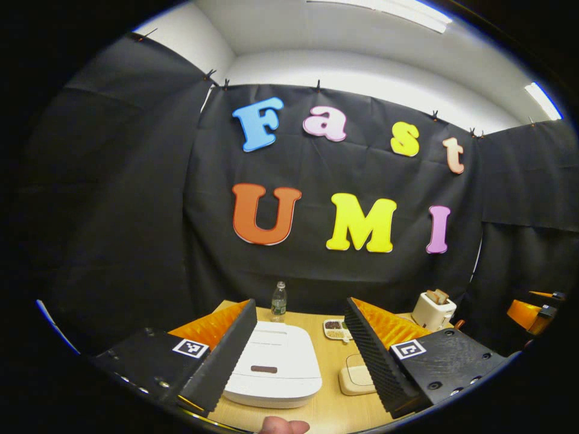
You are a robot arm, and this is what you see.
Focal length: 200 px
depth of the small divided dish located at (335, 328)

23.8 inches.

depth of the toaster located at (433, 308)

19.9 inches.

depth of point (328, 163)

32.9 inches.

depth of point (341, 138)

32.3 inches.

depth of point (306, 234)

32.8 inches.

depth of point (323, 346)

19.9 inches.

